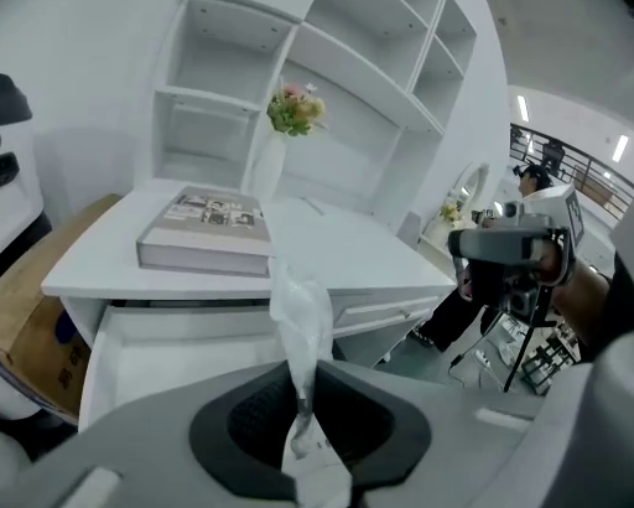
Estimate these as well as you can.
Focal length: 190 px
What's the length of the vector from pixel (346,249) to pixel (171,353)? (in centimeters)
45.5 centimeters.
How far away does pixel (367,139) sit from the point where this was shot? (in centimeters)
84.5 centimeters.
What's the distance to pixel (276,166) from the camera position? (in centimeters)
51.8 centimeters.
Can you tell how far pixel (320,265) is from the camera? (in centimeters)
34.9 centimeters.
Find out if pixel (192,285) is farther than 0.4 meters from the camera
No.
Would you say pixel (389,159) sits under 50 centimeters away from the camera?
No.
